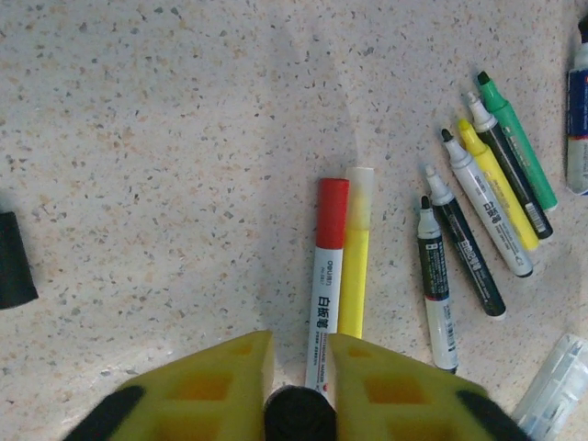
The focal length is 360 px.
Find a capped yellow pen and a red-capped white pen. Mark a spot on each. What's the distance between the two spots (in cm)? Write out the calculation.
Capped yellow pen: at (356, 257), depth ≈ 20.4 cm
Red-capped white pen: at (324, 276), depth ≈ 19.7 cm
Difference in the image plane ≈ 2.1 cm
Depth difference = 20.4 - 19.7 = 0.7 cm
Straight-line distance = √(difference in the image plane² + depth difference²) = √(2.1² + 0.7²) = 2.2 cm
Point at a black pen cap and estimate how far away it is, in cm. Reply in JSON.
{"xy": [299, 415], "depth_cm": 7.9}
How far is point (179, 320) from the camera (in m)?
0.184
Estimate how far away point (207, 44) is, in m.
0.167
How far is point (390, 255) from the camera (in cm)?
23.1
